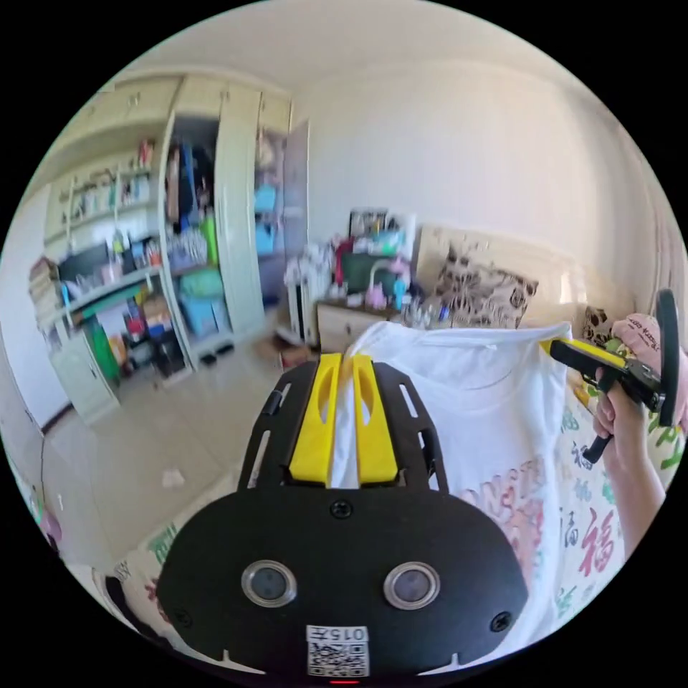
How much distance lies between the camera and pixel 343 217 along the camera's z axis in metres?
1.480

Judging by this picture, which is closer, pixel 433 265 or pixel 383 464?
pixel 383 464

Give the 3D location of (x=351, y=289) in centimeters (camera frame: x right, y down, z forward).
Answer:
(2.7, -43.6, 139.7)

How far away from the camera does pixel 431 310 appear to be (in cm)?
103.5

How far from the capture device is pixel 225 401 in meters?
1.090

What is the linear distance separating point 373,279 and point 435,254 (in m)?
0.496

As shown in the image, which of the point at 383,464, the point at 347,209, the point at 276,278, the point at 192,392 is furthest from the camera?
the point at 276,278

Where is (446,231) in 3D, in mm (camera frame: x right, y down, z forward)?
(688, -822, 1153)

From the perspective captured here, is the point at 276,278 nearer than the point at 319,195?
No

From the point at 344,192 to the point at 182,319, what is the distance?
1.686m

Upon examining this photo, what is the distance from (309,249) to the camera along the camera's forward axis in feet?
4.226

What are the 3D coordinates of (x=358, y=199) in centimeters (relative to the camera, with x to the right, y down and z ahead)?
(8.9, -122.1, 136.1)

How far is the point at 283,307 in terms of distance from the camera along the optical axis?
2046 mm

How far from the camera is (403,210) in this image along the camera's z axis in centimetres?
126.0

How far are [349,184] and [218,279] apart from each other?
133.8 cm

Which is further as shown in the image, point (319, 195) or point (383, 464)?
point (319, 195)

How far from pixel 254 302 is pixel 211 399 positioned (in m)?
0.977

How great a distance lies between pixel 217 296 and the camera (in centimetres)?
143.7

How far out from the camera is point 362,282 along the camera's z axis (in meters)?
1.328

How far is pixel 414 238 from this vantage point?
129.1cm

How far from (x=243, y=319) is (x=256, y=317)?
14.8 cm

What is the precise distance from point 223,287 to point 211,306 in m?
0.187

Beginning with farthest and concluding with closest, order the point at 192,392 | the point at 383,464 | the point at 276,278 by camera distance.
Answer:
the point at 276,278
the point at 192,392
the point at 383,464
